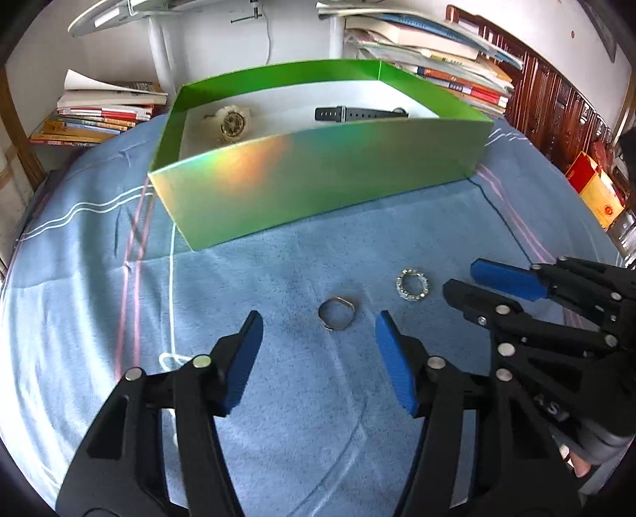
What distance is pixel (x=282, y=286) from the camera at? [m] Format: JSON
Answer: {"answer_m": 0.150}
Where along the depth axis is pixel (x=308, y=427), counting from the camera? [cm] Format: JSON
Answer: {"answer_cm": 10.3}
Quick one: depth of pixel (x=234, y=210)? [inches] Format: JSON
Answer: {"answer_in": 5.8}
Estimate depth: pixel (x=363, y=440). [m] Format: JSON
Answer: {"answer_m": 0.098}
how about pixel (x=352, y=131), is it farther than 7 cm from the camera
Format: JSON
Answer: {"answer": true}
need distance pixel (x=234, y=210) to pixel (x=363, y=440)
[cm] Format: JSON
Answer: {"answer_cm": 15.4}
